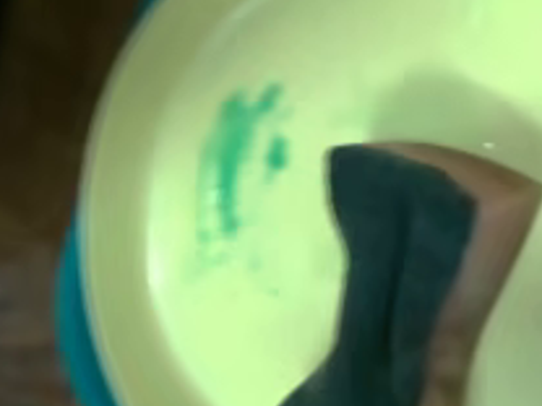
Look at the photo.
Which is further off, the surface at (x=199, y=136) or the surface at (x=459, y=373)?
the surface at (x=199, y=136)
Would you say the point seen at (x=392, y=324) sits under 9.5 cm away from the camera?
no
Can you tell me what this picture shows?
A close view looking into a pale, round dish with a green smear inside and a dark, tan-sided object reaching over it.
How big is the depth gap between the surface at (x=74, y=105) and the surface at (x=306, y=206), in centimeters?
~5.8 cm
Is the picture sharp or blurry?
Rather blurry
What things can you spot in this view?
A pale round dish with a green smear, something blue-green beneath it, a dark and tan object, and a dark brown surface.
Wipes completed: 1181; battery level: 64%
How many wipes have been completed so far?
1181 wipes
